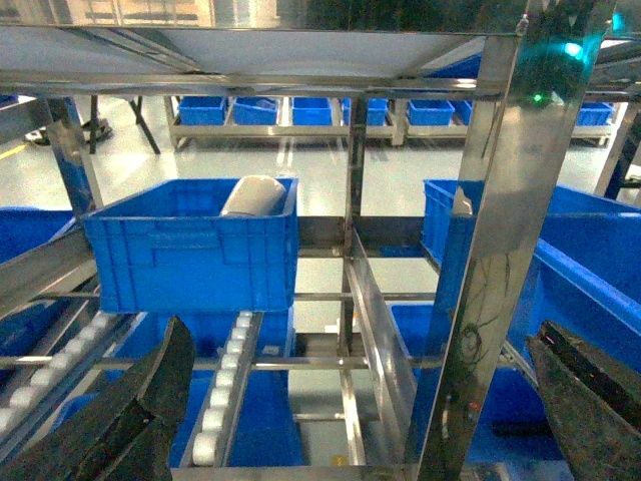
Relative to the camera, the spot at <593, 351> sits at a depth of 8 centimeters.
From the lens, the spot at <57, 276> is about 86 centimeters away.
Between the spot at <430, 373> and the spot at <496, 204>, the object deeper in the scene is the spot at <430, 373>.
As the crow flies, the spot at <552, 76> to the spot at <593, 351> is 14 centimeters.
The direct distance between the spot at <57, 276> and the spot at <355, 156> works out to 71 centimeters.
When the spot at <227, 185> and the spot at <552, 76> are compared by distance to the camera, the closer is the spot at <552, 76>.
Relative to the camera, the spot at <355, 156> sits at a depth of 96 centimeters.
